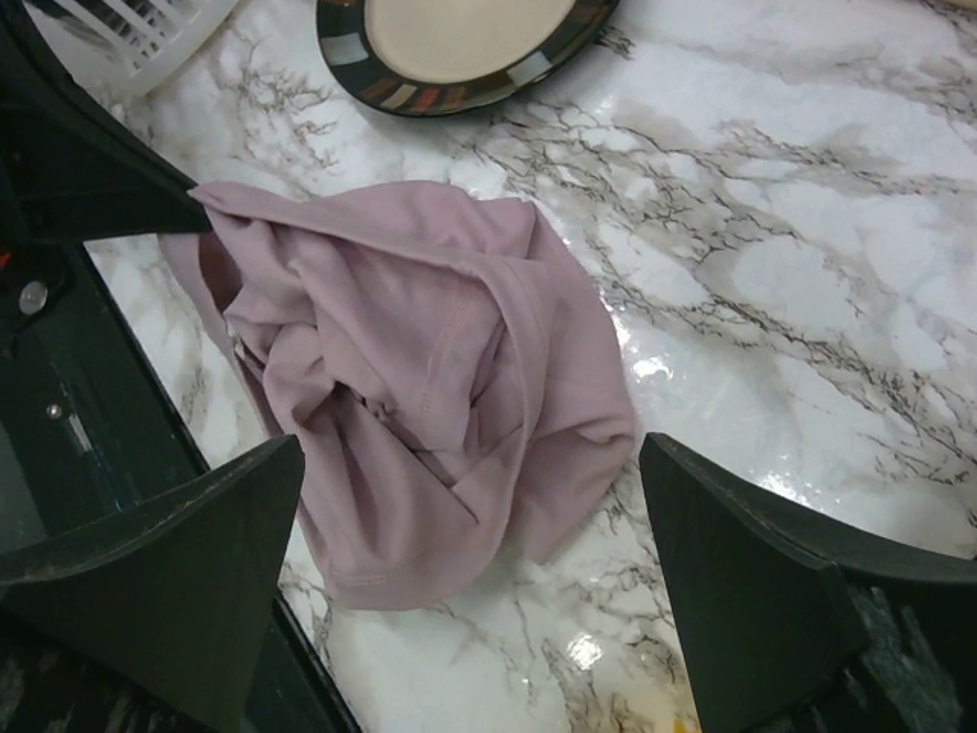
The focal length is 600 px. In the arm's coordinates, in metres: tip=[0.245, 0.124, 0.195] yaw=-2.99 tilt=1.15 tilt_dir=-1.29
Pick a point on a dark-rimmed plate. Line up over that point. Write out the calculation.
Dark-rimmed plate: at (361, 72)
Where the gripper would land: (580, 488)
Error right in the picture ≈ -0.130 m
Error up in the picture ≈ 0.277 m
Picture right, in the arm's axes = (cos(yaw), sin(yaw)) = (cos(-2.99), sin(-2.99)) = (-0.989, -0.151)
Picture up, in the arm's axes = (-sin(yaw), cos(yaw)) = (0.151, -0.989)
Move = error right * picture right + error up * picture up = -0.130 * (-0.989, -0.151) + 0.277 * (0.151, -0.989) = (0.170, -0.254) m
Target = tip + move = (0.245, 0.124) + (0.170, -0.254) = (0.415, -0.130) m
Length of the move = sqrt(0.170^2 + (-0.254)^2) = 0.306 m
Lined up before moving (within 0.02 m)? 0.306 >= 0.02, so no
